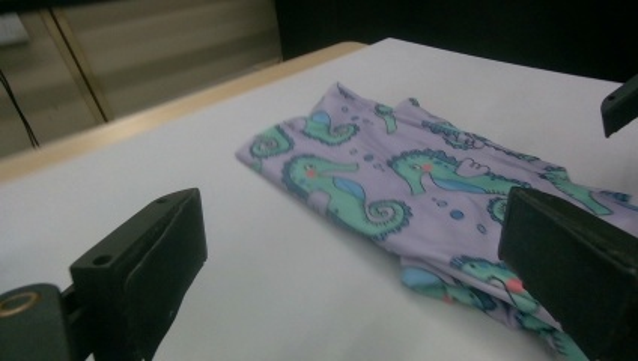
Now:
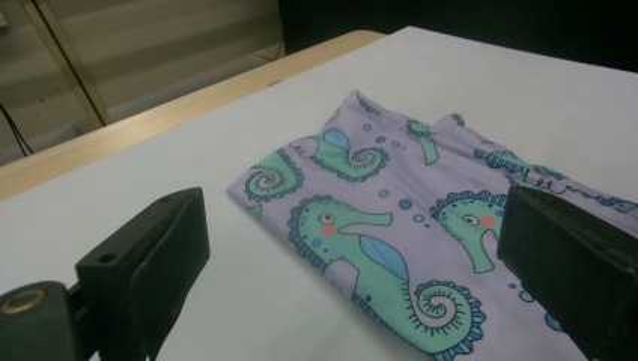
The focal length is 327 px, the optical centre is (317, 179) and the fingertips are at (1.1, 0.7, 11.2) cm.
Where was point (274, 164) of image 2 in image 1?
[271, 135]
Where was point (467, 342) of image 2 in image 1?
[397, 227]
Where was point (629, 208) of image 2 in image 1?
[530, 159]
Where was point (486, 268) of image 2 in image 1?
[420, 192]
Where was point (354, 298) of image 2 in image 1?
[327, 212]
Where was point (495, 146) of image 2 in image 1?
[439, 119]
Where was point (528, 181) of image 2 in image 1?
[459, 140]
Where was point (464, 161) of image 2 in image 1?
[414, 130]
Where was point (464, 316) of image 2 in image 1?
[398, 215]
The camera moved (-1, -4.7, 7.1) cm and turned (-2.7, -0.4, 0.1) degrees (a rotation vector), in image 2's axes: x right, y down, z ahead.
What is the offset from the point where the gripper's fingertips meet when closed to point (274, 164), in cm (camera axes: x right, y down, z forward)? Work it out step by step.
In image 1: (271, 135)
Lens distortion: small
Without the rotation = (271, 135) rotated by (2.7, 0.4, -0.1) degrees = (273, 119)
Shift in y = 119 - 164 = -45 px
Pixels from centre = 119 - 179 = -60 px
Depth = (focal length * move down - pixels from centre * move ahead) / shift = (327 * (-4.7) - (-60) * 7.1) / (-45) = (-1536.9 - (-426)) / (-45) = -1110.9 / (-45) = 24.7 cm
Right of the camera = (x - centre x) * depth / focal length = (274 - 317) * 24.7 / 327 = -3.2 cm
Down from the camera = (y - centre y) * depth / focal length = (164 - 179) * 24.7 / 327 = -1.1 cm
From the fingertips = (right, down, depth) - fingertips = (-3.2, -1.1, 24.7) - (1.1, 0.7, 11.2) = (-4.3, -1.8, 13.5) cm
Between the fingers? no
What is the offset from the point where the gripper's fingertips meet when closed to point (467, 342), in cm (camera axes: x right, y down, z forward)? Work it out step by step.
In image 1: (397, 227)
Lens distortion: small
Without the rotation = (397, 227) rotated by (2.7, 0.4, -0.1) degrees = (399, 211)
Shift in y = 211 - 342 = -131 px
Pixels from centre = 211 - 179 = 32 px
Depth = (focal length * move down - pixels from centre * move ahead) / shift = (327 * (-4.7) - 32 * 7.1) / (-131) = (-1536.9 - 227.2) / (-131) = -1764.1 / (-131) = 13.5 cm
Right of the camera = (x - centre x) * depth / focal length = (467 - 317) * 13.5 / 327 = 6.2 cm
Down from the camera = (y - centre y) * depth / focal length = (342 - 179) * 13.5 / 327 = 6.7 cm
From the fingertips = (right, down, depth) - fingertips = (6.2, 6.7, 13.5) - (1.1, 0.7, 11.2) = (5.1, 6.0, 2.3) cm
Between the fingers? no
